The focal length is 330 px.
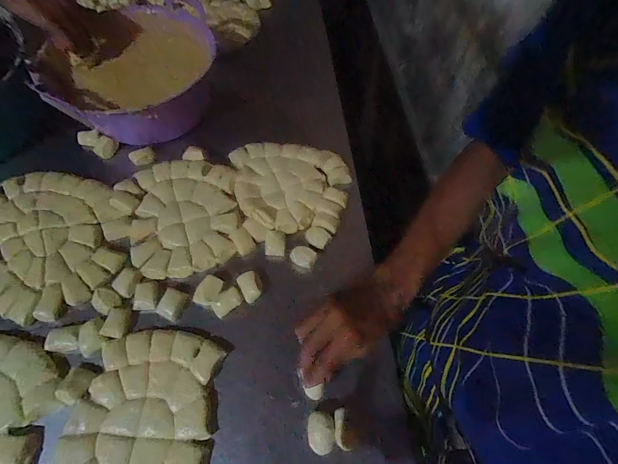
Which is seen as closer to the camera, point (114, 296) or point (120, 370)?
point (120, 370)

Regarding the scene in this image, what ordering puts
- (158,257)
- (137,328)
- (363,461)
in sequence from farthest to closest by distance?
(158,257) > (137,328) > (363,461)

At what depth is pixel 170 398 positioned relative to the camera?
39.9cm

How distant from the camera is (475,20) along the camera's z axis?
2.665 feet

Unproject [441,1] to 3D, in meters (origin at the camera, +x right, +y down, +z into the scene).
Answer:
(0.418, -0.728, 1.048)

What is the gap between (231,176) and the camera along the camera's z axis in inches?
21.99

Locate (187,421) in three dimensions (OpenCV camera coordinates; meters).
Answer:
(-0.143, 0.222, 0.389)

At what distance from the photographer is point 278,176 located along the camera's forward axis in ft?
1.847

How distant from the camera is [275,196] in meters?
0.544

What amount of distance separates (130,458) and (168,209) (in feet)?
1.079

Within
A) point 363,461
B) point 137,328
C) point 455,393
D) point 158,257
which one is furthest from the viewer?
point 158,257

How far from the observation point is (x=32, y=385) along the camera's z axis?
15.56 inches

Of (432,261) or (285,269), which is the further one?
(285,269)

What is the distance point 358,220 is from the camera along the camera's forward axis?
561 millimetres

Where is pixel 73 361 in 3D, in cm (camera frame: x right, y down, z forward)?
(-30.7, 17.0, 43.3)

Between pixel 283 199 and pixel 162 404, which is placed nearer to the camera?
pixel 162 404

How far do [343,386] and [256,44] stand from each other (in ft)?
2.156

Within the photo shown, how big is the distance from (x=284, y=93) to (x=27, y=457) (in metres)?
0.765

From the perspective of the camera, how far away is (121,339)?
435mm

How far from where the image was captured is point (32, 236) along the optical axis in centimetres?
48.8

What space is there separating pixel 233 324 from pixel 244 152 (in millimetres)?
294

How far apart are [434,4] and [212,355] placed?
3.944 feet

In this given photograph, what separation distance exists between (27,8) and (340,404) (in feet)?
2.321
